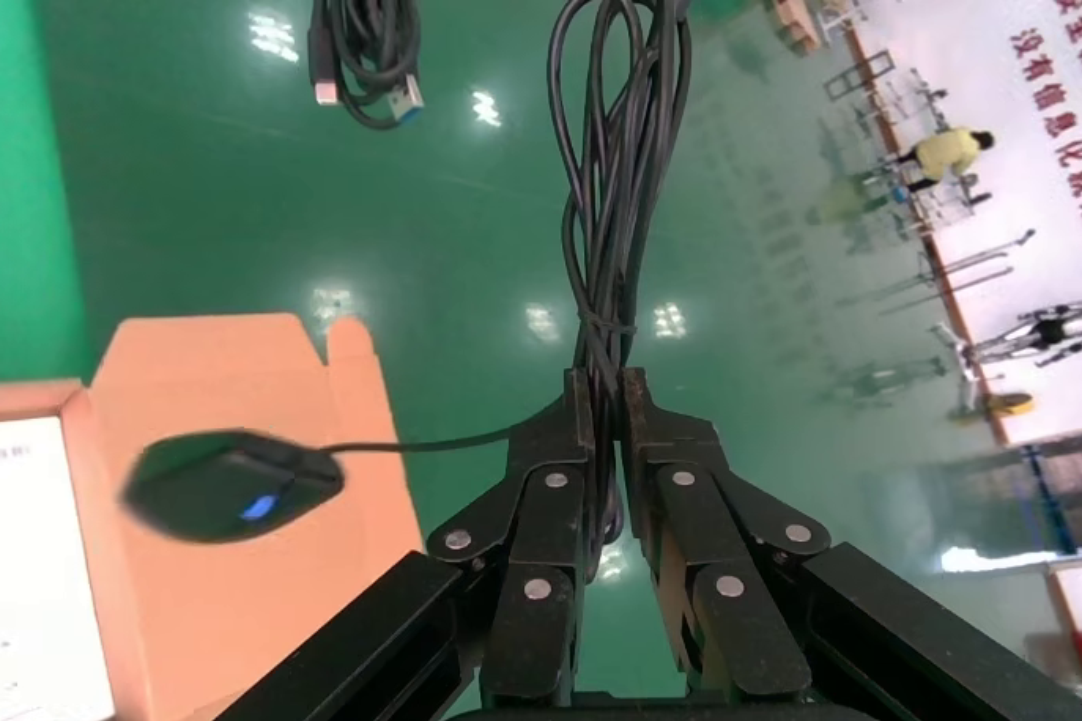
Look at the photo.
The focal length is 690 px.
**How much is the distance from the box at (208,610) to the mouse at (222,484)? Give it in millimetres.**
about 85 millimetres

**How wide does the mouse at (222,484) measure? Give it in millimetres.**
about 79 millimetres

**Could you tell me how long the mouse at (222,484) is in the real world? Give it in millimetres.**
about 150 millimetres

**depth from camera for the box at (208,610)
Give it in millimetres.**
about 451 millimetres

